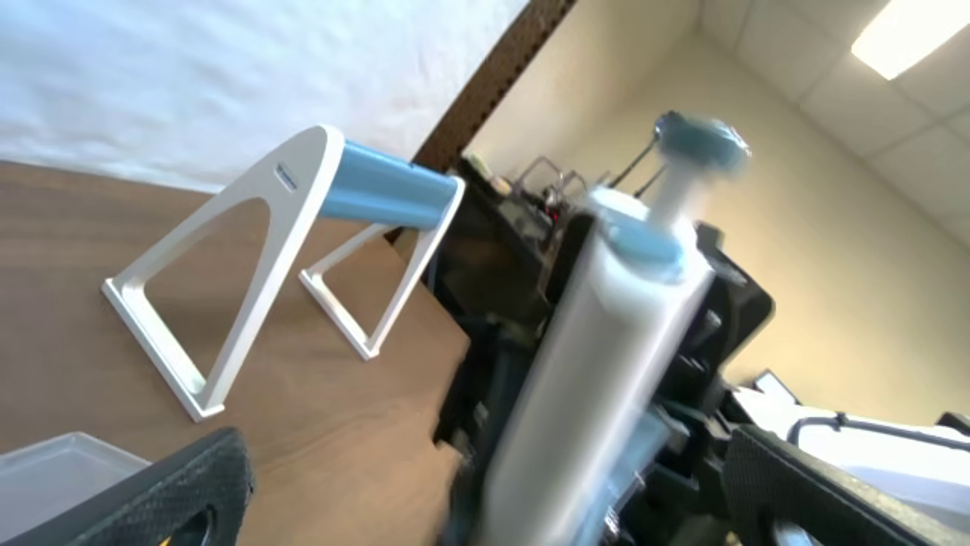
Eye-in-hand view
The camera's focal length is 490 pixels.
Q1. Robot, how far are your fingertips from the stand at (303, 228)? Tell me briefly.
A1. About 35cm from the stand at (303, 228).

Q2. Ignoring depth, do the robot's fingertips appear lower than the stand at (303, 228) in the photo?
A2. Yes.

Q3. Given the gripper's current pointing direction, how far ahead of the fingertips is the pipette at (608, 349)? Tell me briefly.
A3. 2cm from the fingertips.

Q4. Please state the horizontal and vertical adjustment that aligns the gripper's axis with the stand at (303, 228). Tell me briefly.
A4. It's 16cm to the left and 7cm down.

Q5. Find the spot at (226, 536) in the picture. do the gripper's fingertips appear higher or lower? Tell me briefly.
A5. The gripper's fingertips are higher in the picture.

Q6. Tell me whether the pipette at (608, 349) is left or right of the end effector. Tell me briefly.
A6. Right, I think.

